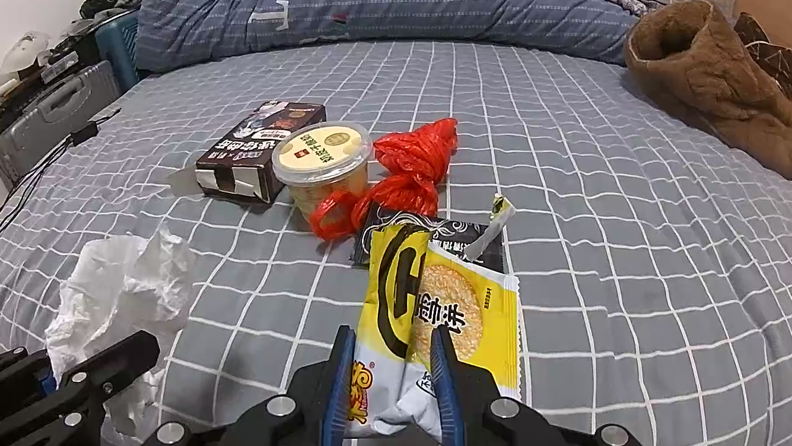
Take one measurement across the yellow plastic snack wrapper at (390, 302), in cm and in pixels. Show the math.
True span ~ 6.6 cm
Endpoints: (372, 434), (401, 224)
Span in pixels = sqrt((401 - 372)**2 + (434 - 224)**2) = 212 px
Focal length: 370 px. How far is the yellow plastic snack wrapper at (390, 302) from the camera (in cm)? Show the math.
Depth = focal length * true span / span in pixels = 370 * 6.6 / 212 = 11.5 cm
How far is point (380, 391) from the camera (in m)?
0.102
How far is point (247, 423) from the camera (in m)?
0.068
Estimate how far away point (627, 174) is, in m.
0.358
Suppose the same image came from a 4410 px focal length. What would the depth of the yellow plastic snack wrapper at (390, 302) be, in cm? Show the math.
Depth = focal length * true span / span in pixels = 4410 * 6.6 / 212 = 137.3 cm
